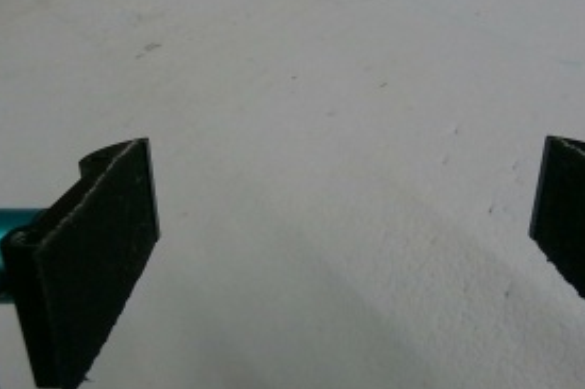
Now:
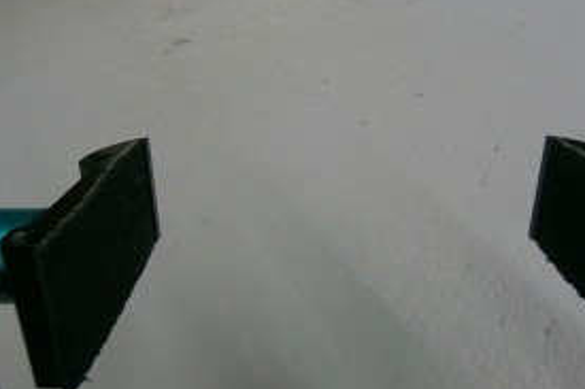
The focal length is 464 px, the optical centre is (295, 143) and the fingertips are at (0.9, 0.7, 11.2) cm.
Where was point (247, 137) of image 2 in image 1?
[221, 133]
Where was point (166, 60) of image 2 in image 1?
[140, 64]
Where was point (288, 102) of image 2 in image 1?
[259, 98]
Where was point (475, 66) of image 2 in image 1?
[436, 55]
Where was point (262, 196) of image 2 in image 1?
[238, 189]
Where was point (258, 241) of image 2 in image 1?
[237, 231]
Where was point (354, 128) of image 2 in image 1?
[323, 119]
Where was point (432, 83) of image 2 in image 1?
[396, 73]
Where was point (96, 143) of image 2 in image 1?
[86, 144]
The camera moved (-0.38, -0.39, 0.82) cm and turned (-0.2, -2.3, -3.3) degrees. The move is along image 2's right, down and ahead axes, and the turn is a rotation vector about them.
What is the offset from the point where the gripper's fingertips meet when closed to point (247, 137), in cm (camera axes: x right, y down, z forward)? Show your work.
Same point in image 1: (221, 133)
Lens distortion: small
With the camera's turn undone = (221, 133) rotated by (0.2, 2.3, 3.3) degrees = (241, 128)
Disparity in y = 128 - 137 = -9 px, too small to triangulate
Depth: about 19.7 cm
Right of the camera = (x - centre x) * depth / focal length = (247 - 295) * 19.7 / 464 = -2.0 cm
Down from the camera = (y - centre y) * depth / focal length = (137 - 143) * 19.7 / 464 = -0.3 cm
Offset = (right, down, depth) - fingertips = (-2.0, -0.3, 19.7) - (0.9, 0.7, 11.2) = (-2.9, -1.0, 8.5) cm
Is that point where the fingertips would close? no
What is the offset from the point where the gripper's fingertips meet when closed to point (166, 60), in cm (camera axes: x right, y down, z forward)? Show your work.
Same point in image 1: (140, 64)
Lens distortion: small
With the camera's turn undone = (140, 64) rotated by (0.2, 2.3, 3.3) degrees = (165, 55)
Disparity in y = 55 - 60 = -5 px, too small to triangulate
Depth: about 23.5 cm
Right of the camera = (x - centre x) * depth / focal length = (166 - 295) * 23.5 / 464 = -6.5 cm
Down from the camera = (y - centre y) * depth / focal length = (60 - 143) * 23.5 / 464 = -4.2 cm
Offset = (right, down, depth) - fingertips = (-6.5, -4.2, 23.5) - (0.9, 0.7, 11.2) = (-7.4, -4.9, 12.3) cm
Is that point where the fingertips would close? no
